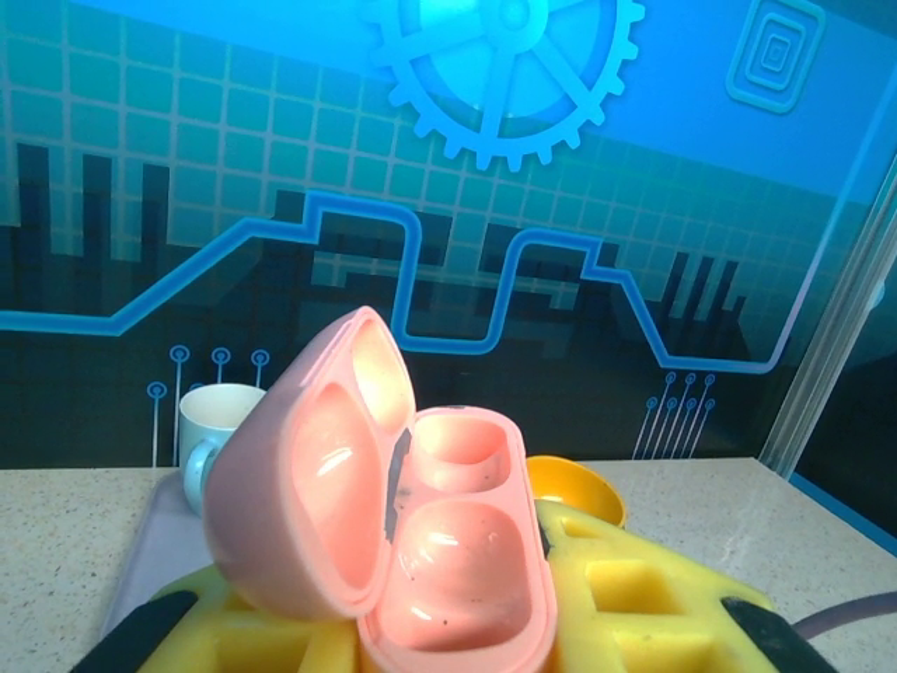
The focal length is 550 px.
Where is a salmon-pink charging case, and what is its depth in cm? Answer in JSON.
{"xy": [353, 505], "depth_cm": 6.5}
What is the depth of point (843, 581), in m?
0.600
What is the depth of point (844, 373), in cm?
80.2
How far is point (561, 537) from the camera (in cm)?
7.5
